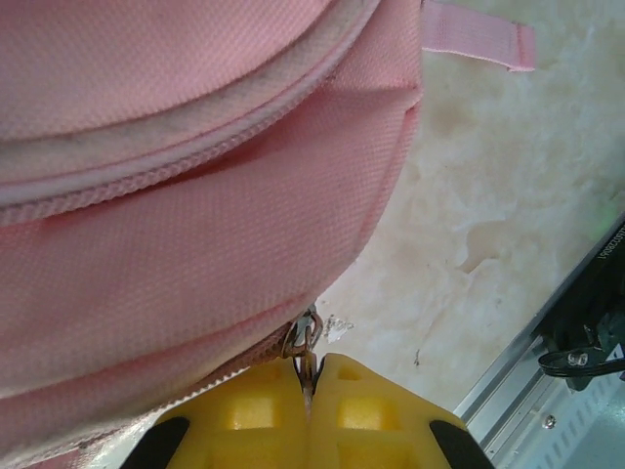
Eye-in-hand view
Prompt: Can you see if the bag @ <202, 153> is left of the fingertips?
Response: yes

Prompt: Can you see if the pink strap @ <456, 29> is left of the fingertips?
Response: no

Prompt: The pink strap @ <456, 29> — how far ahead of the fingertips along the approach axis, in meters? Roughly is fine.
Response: 0.17 meters

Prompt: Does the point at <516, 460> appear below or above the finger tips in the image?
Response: below

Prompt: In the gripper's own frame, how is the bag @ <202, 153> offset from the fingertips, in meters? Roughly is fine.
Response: left 0.02 meters, up 0.05 meters, forward 0.01 meters

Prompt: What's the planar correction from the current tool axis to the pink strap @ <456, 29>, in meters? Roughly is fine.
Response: right 0.08 meters, up 0.08 meters

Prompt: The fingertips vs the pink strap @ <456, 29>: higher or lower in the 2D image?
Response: lower

